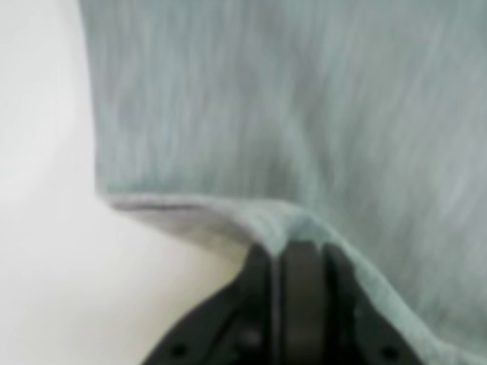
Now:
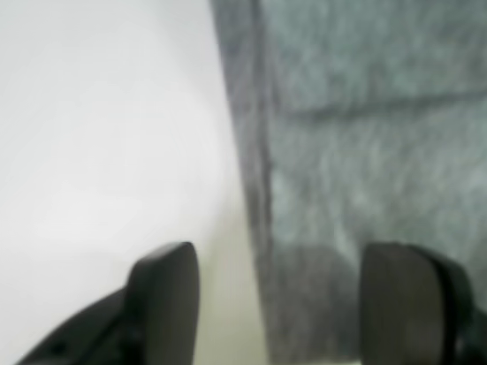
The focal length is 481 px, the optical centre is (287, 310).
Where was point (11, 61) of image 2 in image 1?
out of view
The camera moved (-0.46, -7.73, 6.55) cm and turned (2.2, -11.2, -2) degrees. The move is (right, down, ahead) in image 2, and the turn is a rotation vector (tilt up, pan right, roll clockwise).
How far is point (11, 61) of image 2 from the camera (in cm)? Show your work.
Match in image 1: out of view, so can't triangulate
Depth ≈ 16.3 cm
